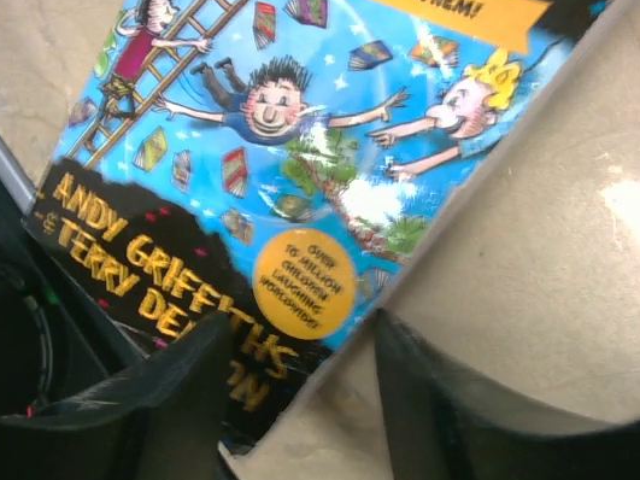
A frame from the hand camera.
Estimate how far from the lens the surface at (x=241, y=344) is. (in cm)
About 14.1 centimeters.
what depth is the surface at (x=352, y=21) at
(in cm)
Close to 12.7 centimeters.
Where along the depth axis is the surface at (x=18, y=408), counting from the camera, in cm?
Estimated at 16.6 centimeters.
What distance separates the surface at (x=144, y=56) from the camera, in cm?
The surface at (x=144, y=56) sits about 15.5 centimeters away.
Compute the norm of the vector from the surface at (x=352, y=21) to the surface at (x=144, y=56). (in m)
About 0.071 meters apart.
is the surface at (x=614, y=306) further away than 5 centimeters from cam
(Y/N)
Y
